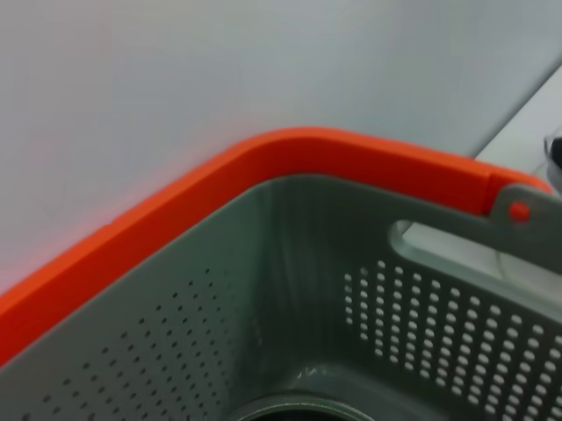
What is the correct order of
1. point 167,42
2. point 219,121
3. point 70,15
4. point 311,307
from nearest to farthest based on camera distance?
point 70,15
point 167,42
point 219,121
point 311,307

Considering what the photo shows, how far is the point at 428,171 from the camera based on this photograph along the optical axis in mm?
238

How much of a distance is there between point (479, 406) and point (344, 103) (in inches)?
7.70

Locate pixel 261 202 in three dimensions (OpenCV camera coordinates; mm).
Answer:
(-7, -6, 279)

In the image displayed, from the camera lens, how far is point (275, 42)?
0.870ft

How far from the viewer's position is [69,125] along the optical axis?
7.94 inches

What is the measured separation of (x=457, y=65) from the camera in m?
0.430

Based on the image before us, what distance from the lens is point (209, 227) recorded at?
262 mm

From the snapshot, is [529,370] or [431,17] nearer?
[529,370]

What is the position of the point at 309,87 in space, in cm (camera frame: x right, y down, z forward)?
(1.9, -7.1, 29.8)

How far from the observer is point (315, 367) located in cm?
37.8

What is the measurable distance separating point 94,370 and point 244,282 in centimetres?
9.2

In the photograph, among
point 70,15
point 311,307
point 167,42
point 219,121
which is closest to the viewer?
point 70,15

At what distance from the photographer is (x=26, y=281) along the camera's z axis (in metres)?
0.210

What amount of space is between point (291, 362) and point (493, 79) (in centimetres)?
31.7

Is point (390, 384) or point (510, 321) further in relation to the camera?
point (390, 384)

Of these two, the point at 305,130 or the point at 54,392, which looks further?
the point at 305,130

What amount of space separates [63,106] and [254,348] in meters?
0.199

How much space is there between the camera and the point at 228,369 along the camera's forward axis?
1.071 ft

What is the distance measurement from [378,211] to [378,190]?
0.013 m

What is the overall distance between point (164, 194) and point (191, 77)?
0.053m

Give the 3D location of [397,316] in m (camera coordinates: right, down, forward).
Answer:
(0.070, 0.059, 0.307)

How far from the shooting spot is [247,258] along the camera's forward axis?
29.3 centimetres
